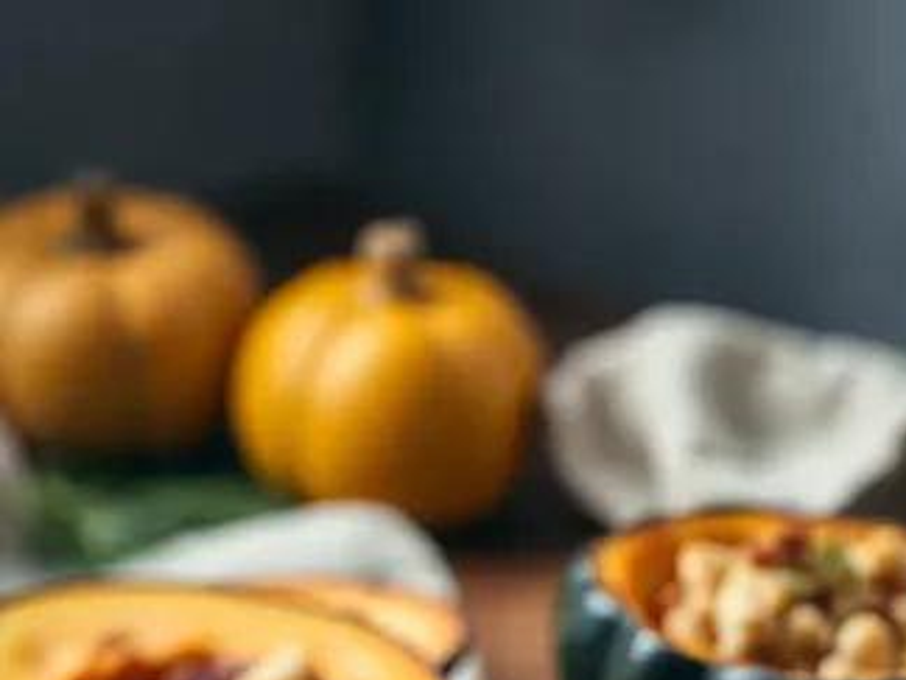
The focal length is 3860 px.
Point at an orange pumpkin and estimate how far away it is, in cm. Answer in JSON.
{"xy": [390, 381], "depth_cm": 158.5}
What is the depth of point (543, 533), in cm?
163.2
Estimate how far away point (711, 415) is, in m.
1.641
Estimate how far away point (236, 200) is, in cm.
201.4
